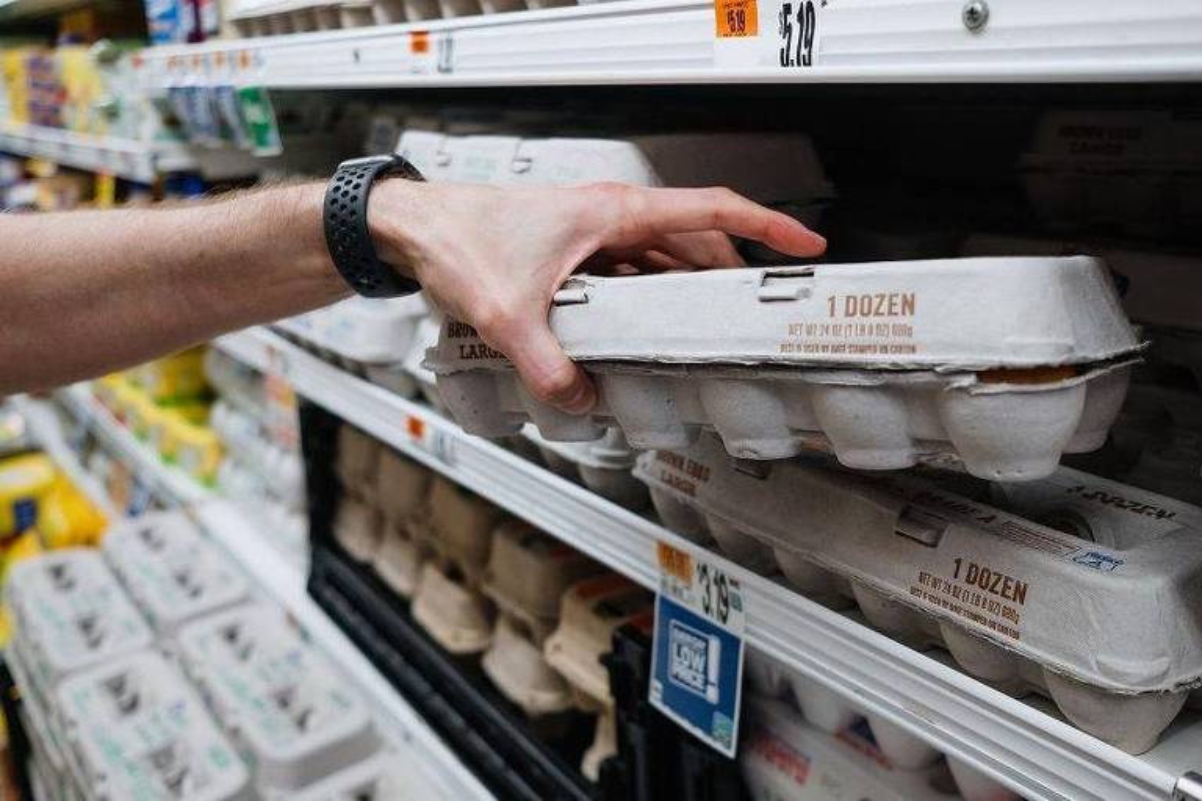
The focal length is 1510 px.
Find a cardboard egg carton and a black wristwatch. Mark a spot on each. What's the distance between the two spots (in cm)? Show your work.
Cardboard egg carton: at (833, 363), depth ≈ 58.9 cm
Black wristwatch: at (356, 226), depth ≈ 73.7 cm
Offset across the image ≈ 22.2 cm
Depth offset = 73.7 - 58.9 = 14.8 cm
Total distance = √(offset across the image² + depth offset²) = √(22.2² + 14.8²) = 26.7 cm
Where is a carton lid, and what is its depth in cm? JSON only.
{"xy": [836, 319], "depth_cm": 58.7}
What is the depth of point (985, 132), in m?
0.948
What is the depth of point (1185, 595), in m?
0.598
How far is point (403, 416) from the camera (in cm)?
101.2
